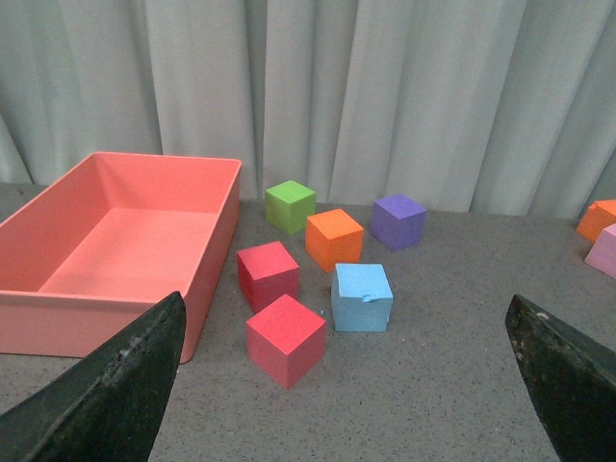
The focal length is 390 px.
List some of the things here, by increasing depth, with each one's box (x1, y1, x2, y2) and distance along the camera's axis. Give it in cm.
1. pink cube: [246, 295, 326, 389]; 37.1 cm
2. light blue cube: [331, 263, 393, 332]; 43.3 cm
3. pink cube: [237, 242, 299, 314]; 45.4 cm
4. orange cube: [305, 209, 364, 272]; 52.2 cm
5. purple cube: [371, 194, 427, 251]; 58.0 cm
6. pink cube: [585, 223, 616, 278]; 59.1 cm
7. green cube: [265, 180, 316, 235]; 59.8 cm
8. pink plastic bin: [0, 152, 241, 363]; 60.3 cm
9. gray curtain: [0, 0, 616, 218]; 63.7 cm
10. orange cube: [577, 199, 616, 244]; 64.2 cm

